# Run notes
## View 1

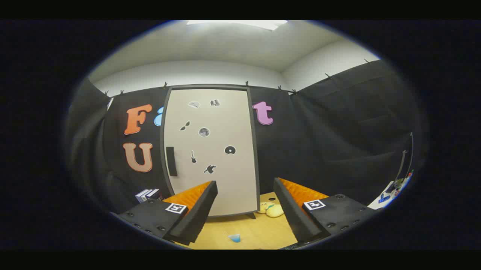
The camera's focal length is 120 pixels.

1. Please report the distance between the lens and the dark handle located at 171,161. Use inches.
15.4
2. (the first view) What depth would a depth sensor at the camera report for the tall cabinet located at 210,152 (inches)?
18.0
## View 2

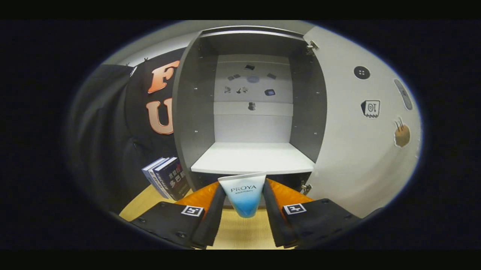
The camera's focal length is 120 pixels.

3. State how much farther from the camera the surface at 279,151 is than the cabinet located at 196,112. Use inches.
4.3
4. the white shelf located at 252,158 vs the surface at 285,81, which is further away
surface at 285,81
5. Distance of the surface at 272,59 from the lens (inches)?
18.1
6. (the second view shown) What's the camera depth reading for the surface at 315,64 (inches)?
10.4
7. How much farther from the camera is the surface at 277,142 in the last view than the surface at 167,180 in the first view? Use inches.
7.1
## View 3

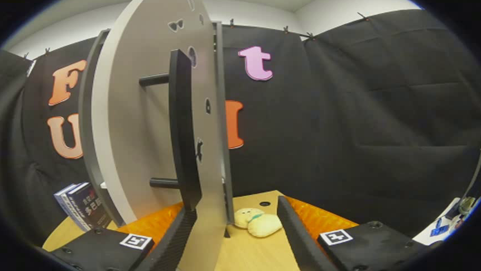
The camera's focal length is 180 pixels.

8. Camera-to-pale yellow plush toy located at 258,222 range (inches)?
24.9
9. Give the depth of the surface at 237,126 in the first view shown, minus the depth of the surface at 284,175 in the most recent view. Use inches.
-23.7
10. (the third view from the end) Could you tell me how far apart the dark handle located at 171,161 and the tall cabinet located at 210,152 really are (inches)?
6.2
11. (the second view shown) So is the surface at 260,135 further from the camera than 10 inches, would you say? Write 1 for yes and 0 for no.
1
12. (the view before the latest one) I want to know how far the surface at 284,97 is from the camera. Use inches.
20.3
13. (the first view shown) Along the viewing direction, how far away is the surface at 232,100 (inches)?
20.0
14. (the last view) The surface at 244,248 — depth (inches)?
20.6
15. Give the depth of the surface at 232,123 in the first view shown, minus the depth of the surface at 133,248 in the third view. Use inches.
17.2
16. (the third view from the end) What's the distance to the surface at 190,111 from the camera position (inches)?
17.6
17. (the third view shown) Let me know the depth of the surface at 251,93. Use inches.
40.3
